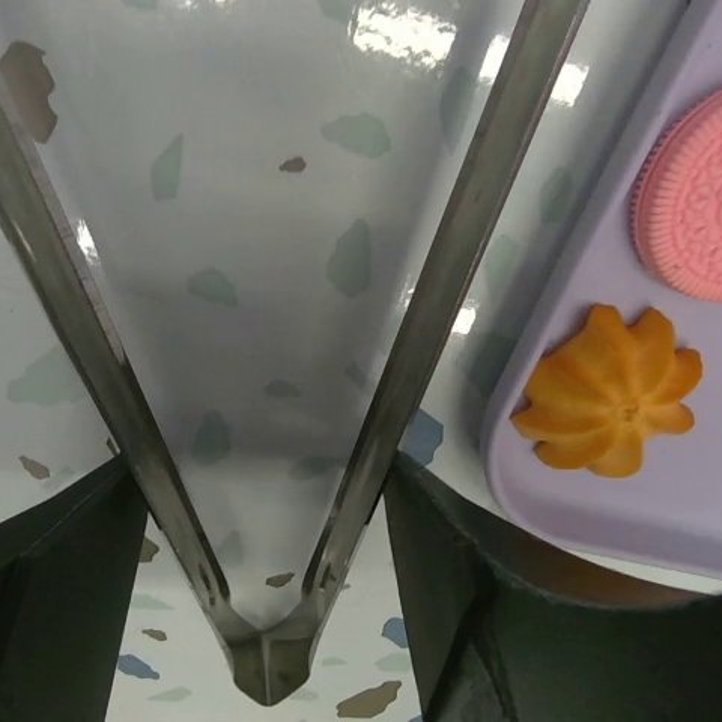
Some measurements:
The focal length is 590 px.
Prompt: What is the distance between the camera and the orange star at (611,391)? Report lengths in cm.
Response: 13.1 cm

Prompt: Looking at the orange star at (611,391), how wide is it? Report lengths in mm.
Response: 41 mm

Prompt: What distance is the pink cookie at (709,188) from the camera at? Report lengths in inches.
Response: 4.5 in

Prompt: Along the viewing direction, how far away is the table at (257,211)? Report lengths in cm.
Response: 12.2 cm

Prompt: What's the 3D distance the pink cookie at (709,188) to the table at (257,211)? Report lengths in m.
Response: 0.089 m

